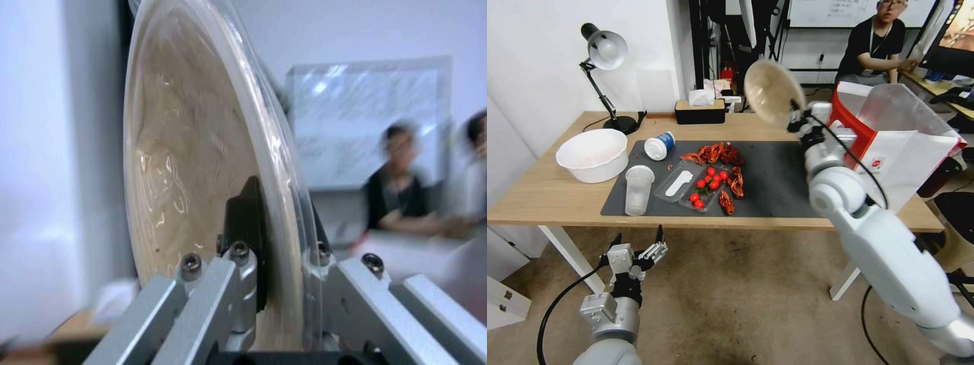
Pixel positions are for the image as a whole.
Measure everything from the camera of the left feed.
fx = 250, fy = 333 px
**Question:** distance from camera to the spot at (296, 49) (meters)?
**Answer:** About 2.51 meters from the camera.

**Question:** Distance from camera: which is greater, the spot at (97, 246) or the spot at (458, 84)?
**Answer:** The spot at (458, 84), I'd say.

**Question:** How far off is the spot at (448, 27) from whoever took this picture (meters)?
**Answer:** That's 2.40 meters.

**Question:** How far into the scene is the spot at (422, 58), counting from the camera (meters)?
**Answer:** Looks like 2.44 meters.

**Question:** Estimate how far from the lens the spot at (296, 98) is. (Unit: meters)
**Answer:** Roughly 2.51 meters from the viewpoint.

